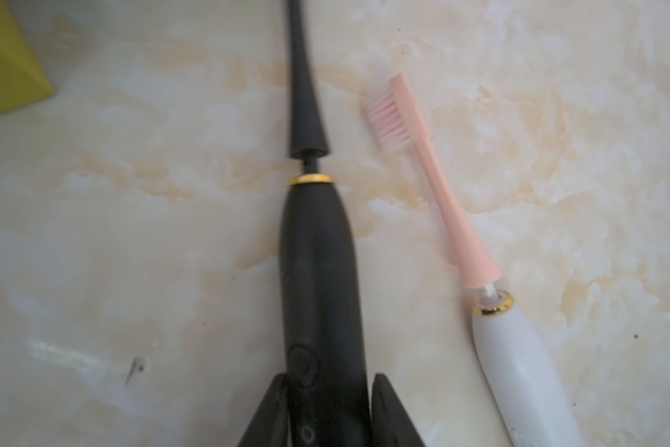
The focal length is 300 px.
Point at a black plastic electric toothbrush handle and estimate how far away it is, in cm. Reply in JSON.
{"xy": [328, 393], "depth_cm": 7.5}
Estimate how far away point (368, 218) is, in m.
0.109
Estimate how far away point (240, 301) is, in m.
0.094
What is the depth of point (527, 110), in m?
0.138
